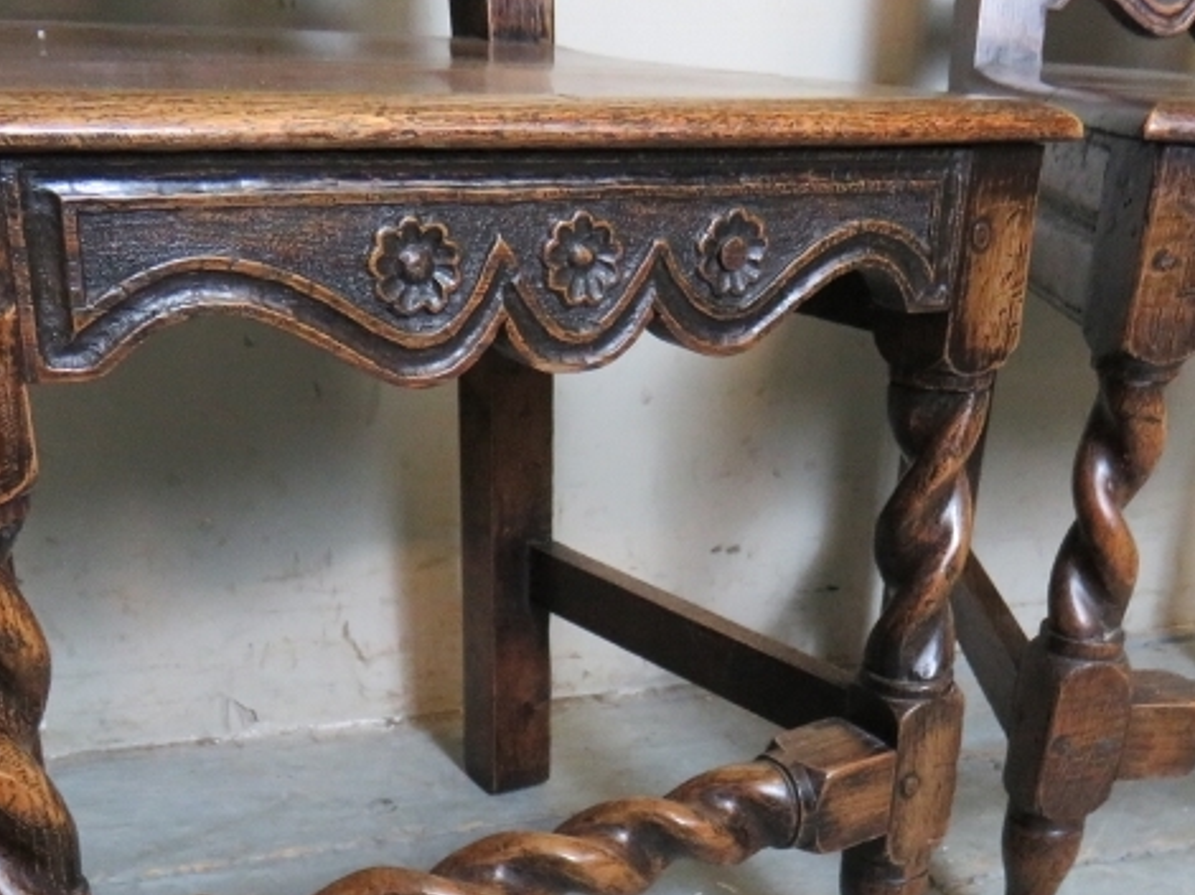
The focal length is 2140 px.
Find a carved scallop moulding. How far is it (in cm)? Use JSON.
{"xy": [479, 250], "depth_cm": 77.1}
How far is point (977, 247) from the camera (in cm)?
88.8
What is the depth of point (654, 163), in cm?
79.5
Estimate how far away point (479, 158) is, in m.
0.76
